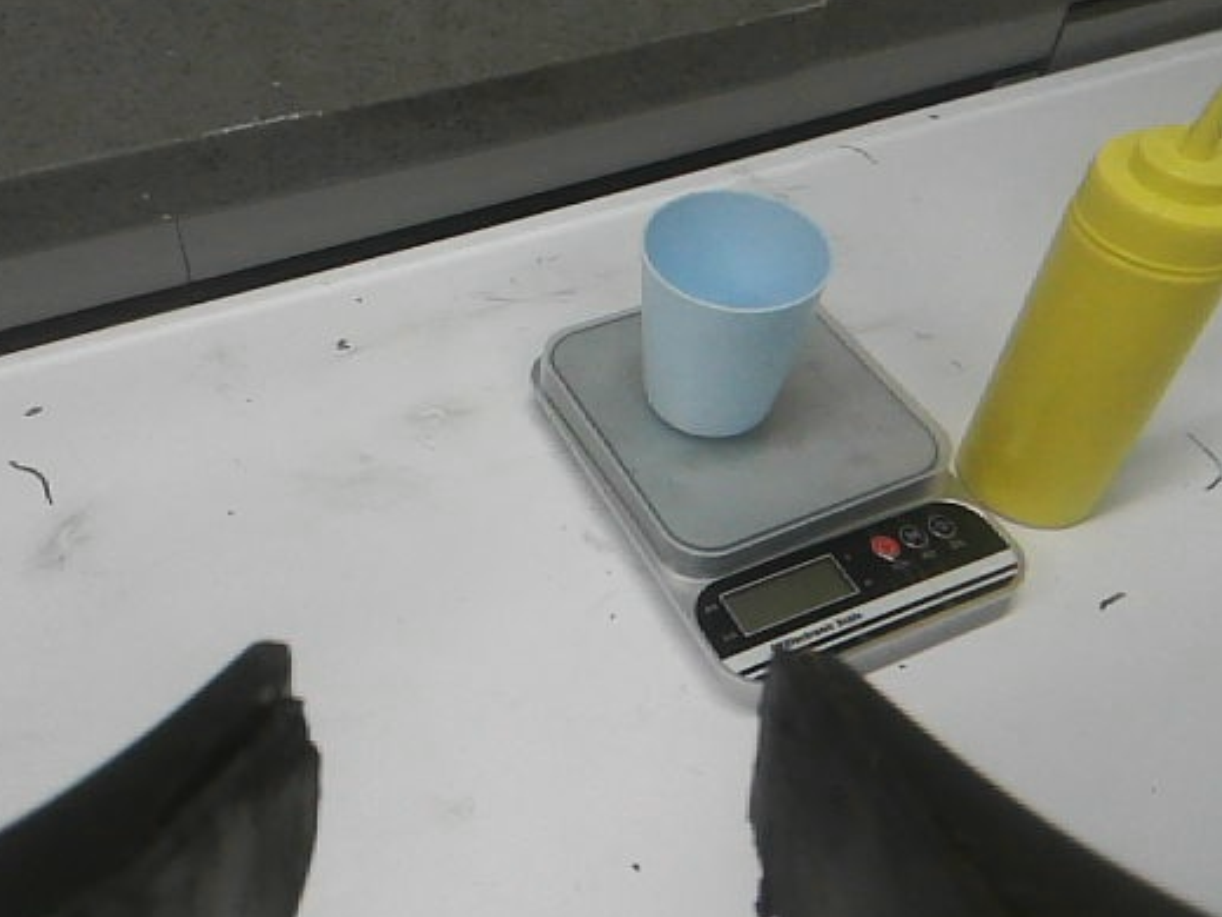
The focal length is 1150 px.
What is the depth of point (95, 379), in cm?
55.8
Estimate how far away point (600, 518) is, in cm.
51.1
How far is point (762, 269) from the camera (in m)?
0.477
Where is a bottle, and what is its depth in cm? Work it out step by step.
Pixel: (1112, 339)
Endpoints: (1049, 254), (1194, 342)
Size in the image = sqrt((1194 - 1049)^2 + (342 - 254)^2) = 170 px
Physical size ≈ 6.4 cm
Depth = focal length * physical size / size in the image = 1150 * 6.4 / 170 = 43.3 cm
